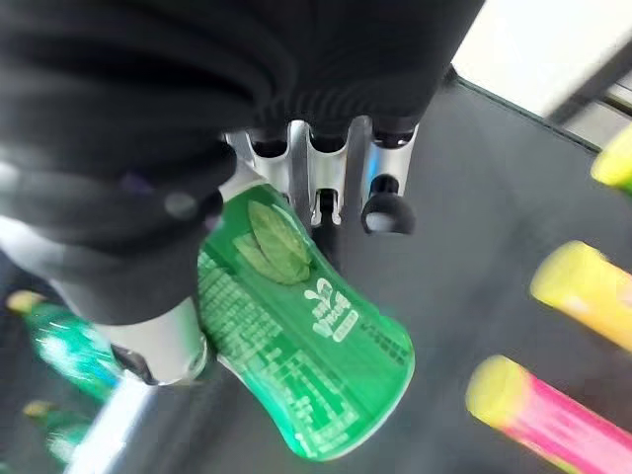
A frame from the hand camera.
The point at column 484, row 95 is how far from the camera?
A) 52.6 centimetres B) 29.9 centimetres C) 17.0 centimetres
A
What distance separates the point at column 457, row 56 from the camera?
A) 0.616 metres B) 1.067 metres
A
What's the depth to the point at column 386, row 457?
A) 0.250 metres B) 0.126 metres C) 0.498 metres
C
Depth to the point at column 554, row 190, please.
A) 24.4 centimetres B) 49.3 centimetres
B
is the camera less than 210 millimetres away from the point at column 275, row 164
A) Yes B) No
A
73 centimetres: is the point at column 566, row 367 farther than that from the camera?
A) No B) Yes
A
